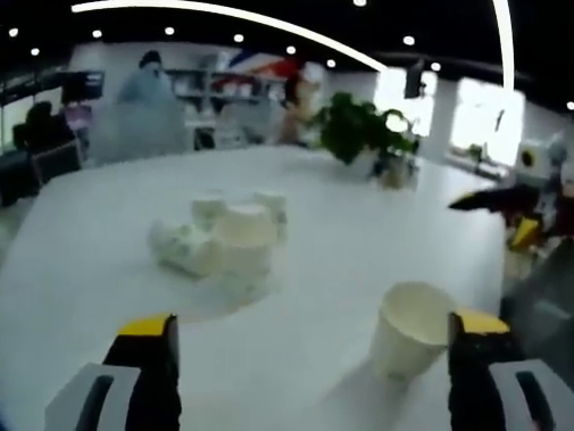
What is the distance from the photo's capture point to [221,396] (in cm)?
16.0

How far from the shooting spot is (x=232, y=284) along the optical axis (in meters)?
0.267

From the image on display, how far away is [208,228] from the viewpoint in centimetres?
33.2

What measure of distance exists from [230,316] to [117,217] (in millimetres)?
361

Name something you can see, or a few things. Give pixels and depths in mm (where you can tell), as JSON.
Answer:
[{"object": "potted plant", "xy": [364, 129], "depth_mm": 712}, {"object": "single white paper cup", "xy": [409, 328]}, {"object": "white table", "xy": [100, 264]}]

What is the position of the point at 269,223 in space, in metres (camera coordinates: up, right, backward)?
(-0.010, -0.021, -0.300)

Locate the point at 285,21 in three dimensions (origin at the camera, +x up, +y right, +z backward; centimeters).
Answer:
(341.1, -10.2, -325.2)

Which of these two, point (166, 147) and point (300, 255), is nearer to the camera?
point (300, 255)

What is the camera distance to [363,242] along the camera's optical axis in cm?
42.4

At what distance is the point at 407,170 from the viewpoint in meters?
0.772

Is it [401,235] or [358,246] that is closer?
[358,246]

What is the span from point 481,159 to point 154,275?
3.488 meters

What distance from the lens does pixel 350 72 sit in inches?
212.64

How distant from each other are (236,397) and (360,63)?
6702mm

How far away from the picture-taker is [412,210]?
0.593 meters

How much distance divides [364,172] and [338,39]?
4.667m

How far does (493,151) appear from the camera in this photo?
331.7cm

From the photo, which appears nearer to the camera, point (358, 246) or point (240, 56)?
point (358, 246)
